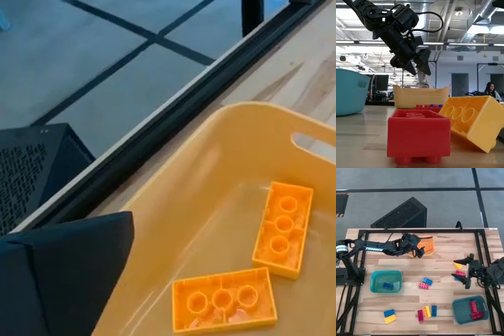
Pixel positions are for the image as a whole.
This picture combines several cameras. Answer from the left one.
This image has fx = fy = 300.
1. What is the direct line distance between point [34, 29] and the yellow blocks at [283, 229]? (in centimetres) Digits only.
264.1
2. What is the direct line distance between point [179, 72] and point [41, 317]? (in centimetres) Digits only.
172.4
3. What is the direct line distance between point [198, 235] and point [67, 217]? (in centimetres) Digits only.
11.5
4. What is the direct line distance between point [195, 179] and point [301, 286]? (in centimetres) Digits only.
10.4
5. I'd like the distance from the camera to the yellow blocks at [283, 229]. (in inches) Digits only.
8.0
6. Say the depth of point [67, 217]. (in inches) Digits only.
10.7
